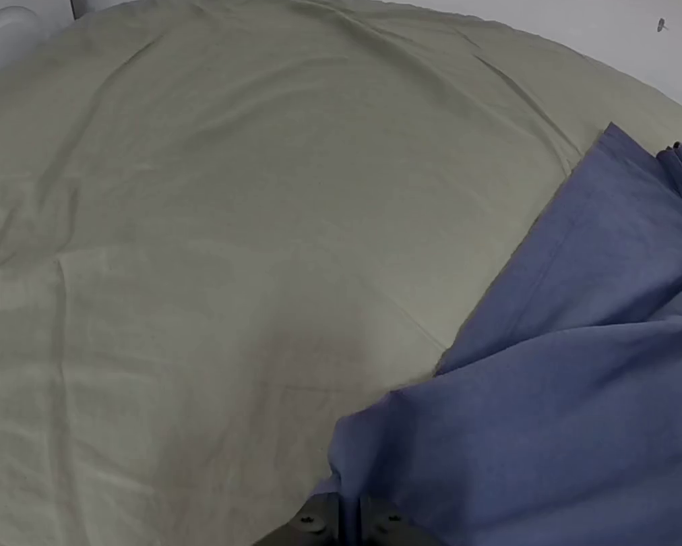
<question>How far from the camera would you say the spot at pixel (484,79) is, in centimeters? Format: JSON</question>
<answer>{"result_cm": 37.2}</answer>
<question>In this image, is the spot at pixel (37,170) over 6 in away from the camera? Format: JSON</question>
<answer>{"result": true}</answer>
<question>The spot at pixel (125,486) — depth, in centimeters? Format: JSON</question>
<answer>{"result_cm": 11.4}</answer>
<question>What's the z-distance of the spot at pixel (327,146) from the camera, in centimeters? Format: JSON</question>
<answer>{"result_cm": 24.6}</answer>
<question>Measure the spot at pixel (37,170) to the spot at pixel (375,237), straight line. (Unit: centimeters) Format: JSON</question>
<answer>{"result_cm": 26.1}</answer>
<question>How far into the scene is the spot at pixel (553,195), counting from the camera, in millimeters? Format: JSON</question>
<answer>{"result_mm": 237}</answer>
